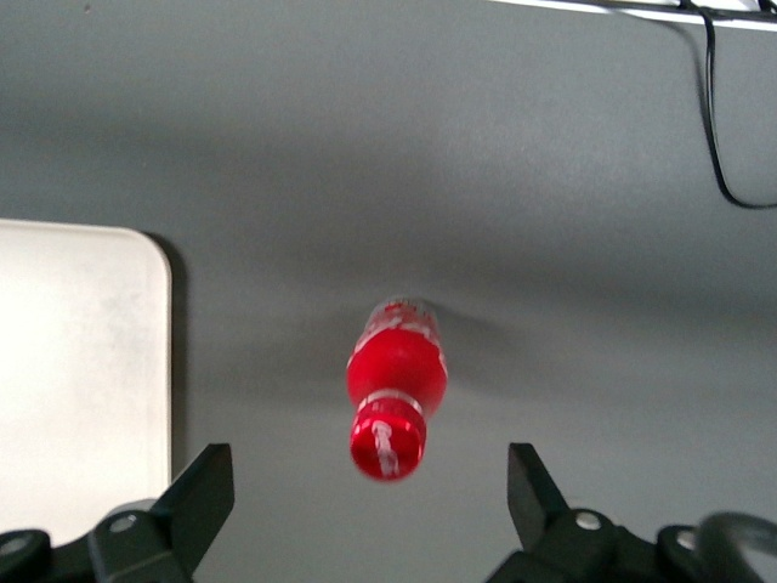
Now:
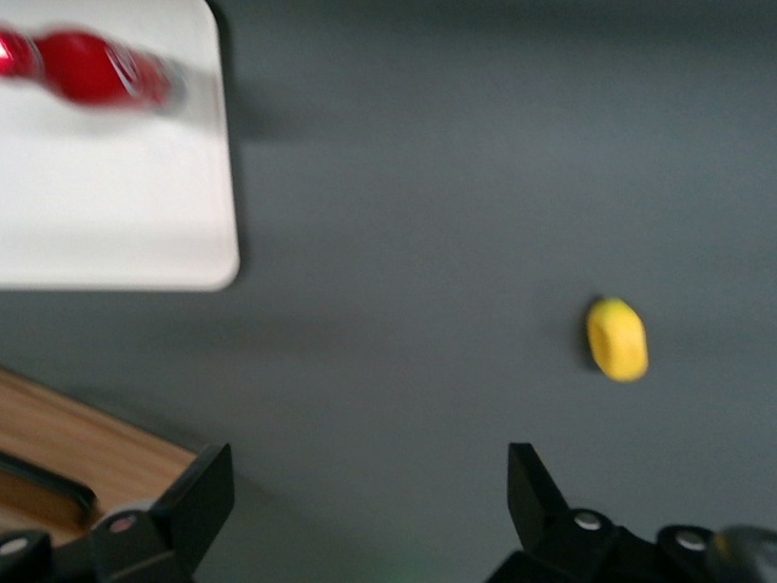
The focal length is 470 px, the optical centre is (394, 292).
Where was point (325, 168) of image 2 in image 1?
[287, 435]
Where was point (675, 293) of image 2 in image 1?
out of view
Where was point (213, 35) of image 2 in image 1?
[166, 284]
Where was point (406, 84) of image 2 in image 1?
hidden
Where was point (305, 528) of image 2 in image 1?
out of view
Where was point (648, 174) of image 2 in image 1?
[689, 466]
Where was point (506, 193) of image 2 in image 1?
hidden
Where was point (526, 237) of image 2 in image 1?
hidden
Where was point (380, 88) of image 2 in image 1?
hidden
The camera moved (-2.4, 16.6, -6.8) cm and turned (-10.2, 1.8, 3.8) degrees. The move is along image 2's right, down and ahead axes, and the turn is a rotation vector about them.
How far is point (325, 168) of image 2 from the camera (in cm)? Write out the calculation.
Same point in image 1: (287, 435)
Lens distortion: small
Without the rotation = (287, 435) rotated by (10.2, -1.8, -3.8) degrees = (282, 355)
Disparity in y = 355 - 168 = 187 px
Pixels from centre = 355 - 292 = 63 px
Depth = (focal length * move down - pixels from centre * move ahead) / disparity = (470 * 16.6 - 63 * (-6.8)) / 187 = (7802 - (-428.4)) / 187 = 8230.4 / 187 = 44.0 cm
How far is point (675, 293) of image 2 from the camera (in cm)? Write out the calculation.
Same point in image 1: out of view, so can't triangulate
Estimated depth ~ 48.6 cm
